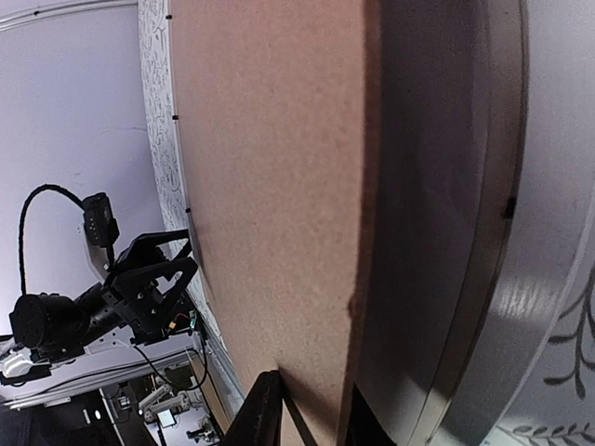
How do I reposition the tool tip sideways and up or down so it's aimed at the brown backing board at pixel (275, 78)? I need it in cm.
left: 0.7 cm / up: 8.8 cm
Determine the axial distance between the fingertips and the brown backing board at pixel (275, 78). I need it in cm.
1.1 cm
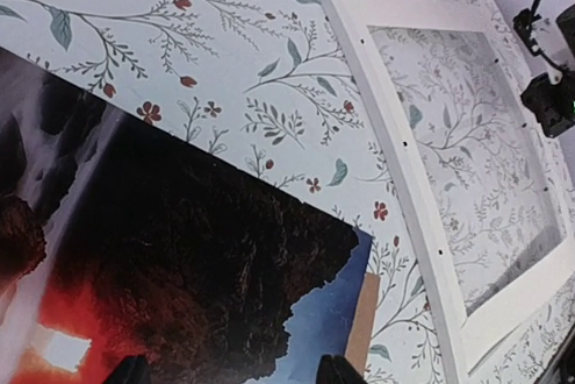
Determine the axial distance between the fingertips and the pane at pixel (483, 168). I need it in cm.
30.2 cm
